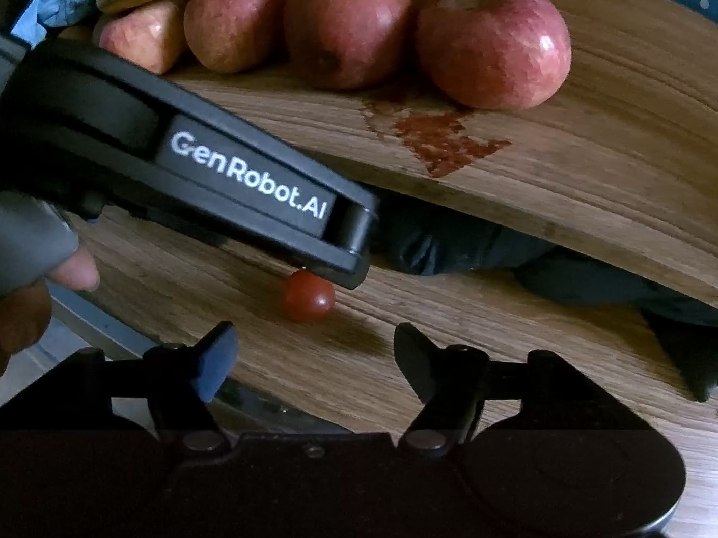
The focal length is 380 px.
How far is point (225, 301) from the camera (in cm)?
19.8
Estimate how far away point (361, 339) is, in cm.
17.4
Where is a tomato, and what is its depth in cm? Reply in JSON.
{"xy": [307, 296], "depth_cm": 17.2}
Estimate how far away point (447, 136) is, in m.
0.150
